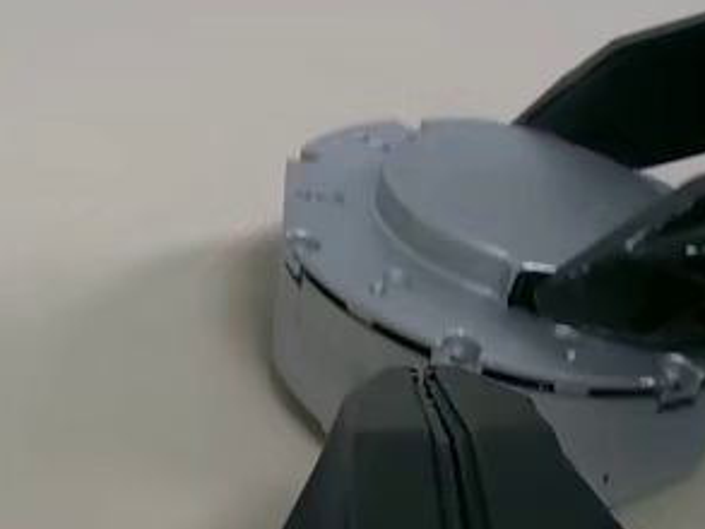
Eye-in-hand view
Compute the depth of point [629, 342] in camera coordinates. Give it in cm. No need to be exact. 14
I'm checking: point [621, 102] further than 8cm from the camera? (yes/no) yes
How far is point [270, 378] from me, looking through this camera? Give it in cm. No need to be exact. 18
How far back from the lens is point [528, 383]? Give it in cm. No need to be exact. 14
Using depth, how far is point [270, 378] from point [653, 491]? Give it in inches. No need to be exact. 3
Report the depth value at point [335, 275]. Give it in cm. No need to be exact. 16
